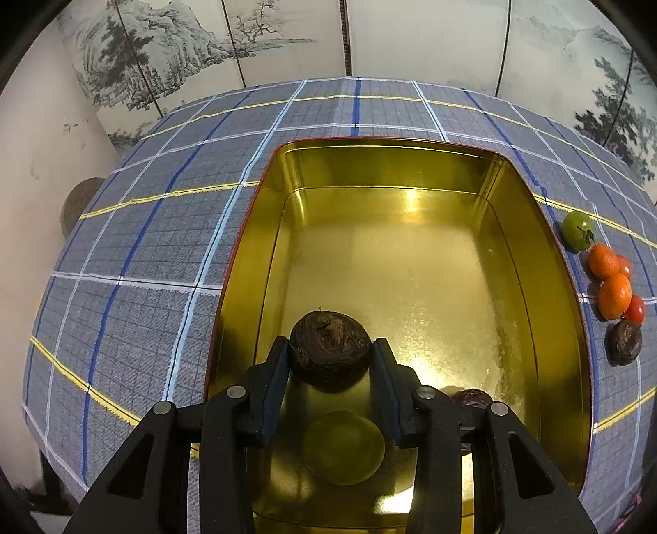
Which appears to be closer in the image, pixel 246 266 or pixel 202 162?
pixel 246 266

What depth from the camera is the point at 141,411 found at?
0.398 ft

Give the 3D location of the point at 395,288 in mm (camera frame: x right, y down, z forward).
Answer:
(41, 6, 151)

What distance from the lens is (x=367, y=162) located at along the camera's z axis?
171mm

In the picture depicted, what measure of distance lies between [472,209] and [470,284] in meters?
0.071

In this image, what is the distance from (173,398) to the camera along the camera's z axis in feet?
0.417

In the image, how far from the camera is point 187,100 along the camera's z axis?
818 mm

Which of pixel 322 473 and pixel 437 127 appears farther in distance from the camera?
pixel 437 127

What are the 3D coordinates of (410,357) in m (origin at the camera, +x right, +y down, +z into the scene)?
(0.045, 0.044, 0.130)

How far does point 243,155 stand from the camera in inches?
9.67

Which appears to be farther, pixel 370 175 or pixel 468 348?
pixel 370 175

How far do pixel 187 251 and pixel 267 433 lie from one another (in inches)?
6.67

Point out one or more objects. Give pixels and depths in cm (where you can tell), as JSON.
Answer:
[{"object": "dark brown wrinkled round fruit", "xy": [330, 349], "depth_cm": 10.5}, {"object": "worktop", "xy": [143, 267], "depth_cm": 18.2}, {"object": "red tomato", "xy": [636, 308]}, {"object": "green tomato", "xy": [577, 230]}, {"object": "shiny gold rectangular metal tin", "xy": [545, 287], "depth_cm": 11.1}]

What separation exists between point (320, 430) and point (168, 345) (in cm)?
12.3

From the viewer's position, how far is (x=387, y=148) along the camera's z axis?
159mm

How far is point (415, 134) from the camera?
0.240 meters

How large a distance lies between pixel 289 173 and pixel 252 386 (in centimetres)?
15.0

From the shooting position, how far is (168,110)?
0.845 m
